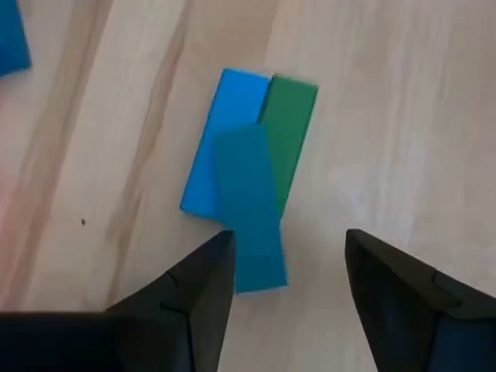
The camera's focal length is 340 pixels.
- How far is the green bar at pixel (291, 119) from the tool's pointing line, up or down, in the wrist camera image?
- Up 1.2 inches
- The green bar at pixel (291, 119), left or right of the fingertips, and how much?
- Right 0.2 inches
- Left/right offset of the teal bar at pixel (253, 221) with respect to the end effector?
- Left 0.5 inches
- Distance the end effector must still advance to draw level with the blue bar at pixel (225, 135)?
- 2.1 inches
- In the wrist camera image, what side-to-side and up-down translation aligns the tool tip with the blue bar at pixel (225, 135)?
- Left 1.0 inches, up 1.0 inches
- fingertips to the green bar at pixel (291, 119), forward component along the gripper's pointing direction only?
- 2.7 inches
